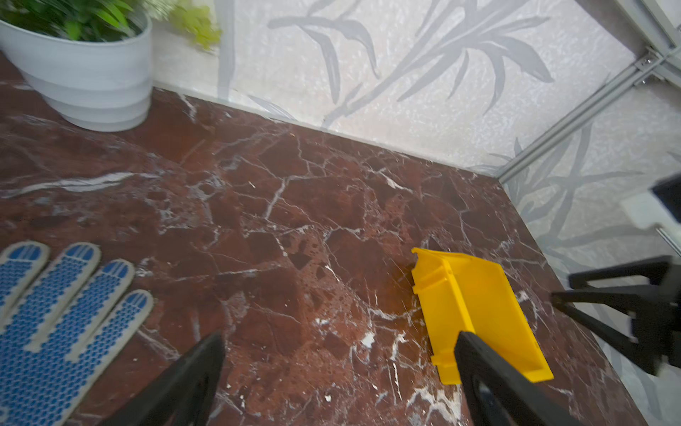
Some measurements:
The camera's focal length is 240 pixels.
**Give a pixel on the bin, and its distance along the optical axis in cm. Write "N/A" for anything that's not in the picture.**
(x=478, y=295), 38.8 cm

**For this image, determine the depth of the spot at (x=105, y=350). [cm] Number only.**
20.1

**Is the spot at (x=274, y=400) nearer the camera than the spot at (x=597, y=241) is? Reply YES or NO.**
YES

